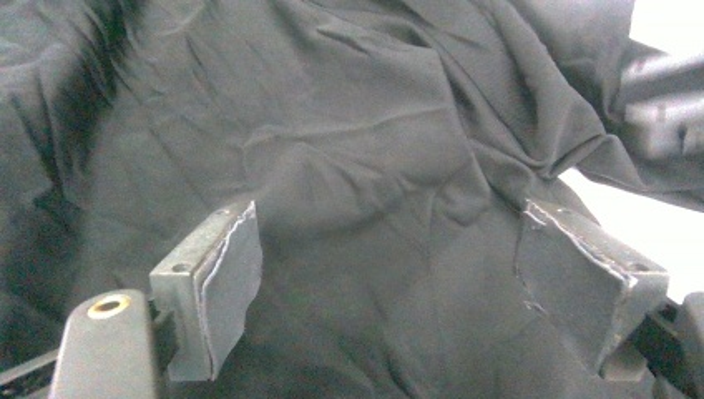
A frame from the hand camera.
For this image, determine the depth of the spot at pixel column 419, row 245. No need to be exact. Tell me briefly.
The camera is 14 cm from the spot at pixel column 419, row 245.
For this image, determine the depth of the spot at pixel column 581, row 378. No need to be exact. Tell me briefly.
The camera is 13 cm from the spot at pixel column 581, row 378.
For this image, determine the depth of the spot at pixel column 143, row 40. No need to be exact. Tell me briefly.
The camera is 14 cm from the spot at pixel column 143, row 40.
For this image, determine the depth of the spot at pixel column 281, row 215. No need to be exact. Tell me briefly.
The camera is 13 cm from the spot at pixel column 281, row 215.
